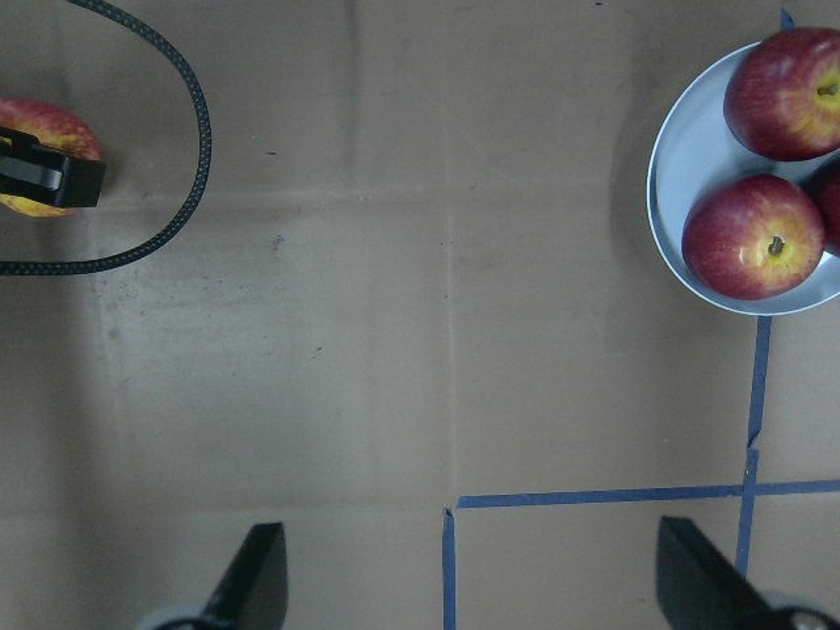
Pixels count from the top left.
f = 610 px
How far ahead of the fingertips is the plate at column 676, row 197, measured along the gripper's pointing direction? 27.7 centimetres
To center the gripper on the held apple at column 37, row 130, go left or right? Left
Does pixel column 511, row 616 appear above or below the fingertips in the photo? Below
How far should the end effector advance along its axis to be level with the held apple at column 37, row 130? 21.3 centimetres
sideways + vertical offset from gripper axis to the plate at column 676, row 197 Right: 16.2 centimetres and up: 11.3 centimetres
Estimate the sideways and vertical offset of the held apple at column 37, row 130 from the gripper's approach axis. Left: 24.3 centimetres and up: 14.7 centimetres
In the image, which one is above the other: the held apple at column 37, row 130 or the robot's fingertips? The held apple at column 37, row 130
